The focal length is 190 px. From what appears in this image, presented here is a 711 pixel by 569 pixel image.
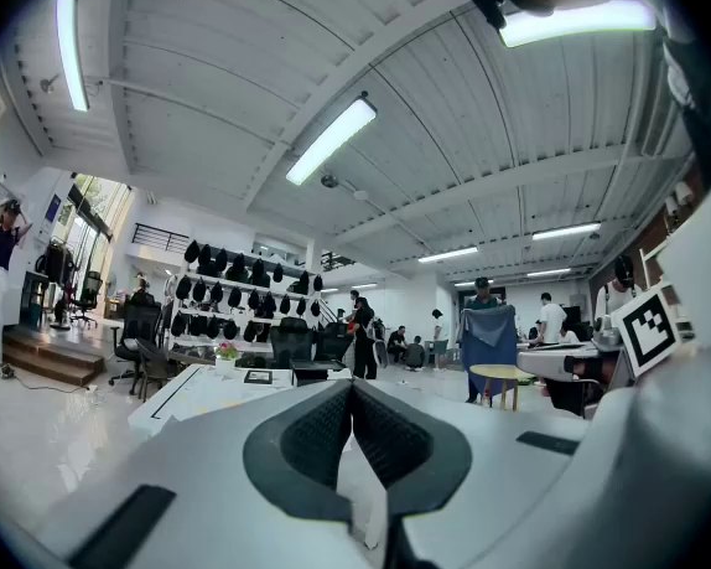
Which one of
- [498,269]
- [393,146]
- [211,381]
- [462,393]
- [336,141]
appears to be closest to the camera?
[211,381]

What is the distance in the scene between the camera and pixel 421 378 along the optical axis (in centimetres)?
356.5

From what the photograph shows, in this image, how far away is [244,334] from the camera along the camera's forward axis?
2087 mm

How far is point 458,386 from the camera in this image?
301.6 centimetres

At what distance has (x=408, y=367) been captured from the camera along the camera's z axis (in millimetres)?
4430

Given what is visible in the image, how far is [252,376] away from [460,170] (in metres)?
2.734

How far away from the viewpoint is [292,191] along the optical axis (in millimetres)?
2546

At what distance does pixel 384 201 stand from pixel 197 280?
2731 millimetres

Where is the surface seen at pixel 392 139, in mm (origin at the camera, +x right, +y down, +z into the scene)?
(384, -1488, 1636)

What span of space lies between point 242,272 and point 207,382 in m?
1.999

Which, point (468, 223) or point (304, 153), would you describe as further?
point (468, 223)

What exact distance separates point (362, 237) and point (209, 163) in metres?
2.957

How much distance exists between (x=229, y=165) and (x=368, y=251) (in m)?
3.366

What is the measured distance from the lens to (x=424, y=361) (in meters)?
4.635

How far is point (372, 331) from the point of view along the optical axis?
9.522ft

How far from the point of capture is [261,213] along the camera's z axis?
114.88 inches

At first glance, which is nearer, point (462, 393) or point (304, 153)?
point (304, 153)

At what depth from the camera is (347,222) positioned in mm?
3377

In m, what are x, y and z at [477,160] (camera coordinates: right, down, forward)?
(1.392, -1.406, 1.700)

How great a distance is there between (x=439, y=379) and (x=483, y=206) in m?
3.322

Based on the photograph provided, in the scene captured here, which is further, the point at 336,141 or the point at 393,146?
the point at 393,146

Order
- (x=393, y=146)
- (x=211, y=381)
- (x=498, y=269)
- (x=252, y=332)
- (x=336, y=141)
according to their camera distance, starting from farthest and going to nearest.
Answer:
1. (x=498, y=269)
2. (x=252, y=332)
3. (x=393, y=146)
4. (x=336, y=141)
5. (x=211, y=381)

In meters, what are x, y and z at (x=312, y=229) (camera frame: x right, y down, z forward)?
(-0.845, -1.089, 3.594)
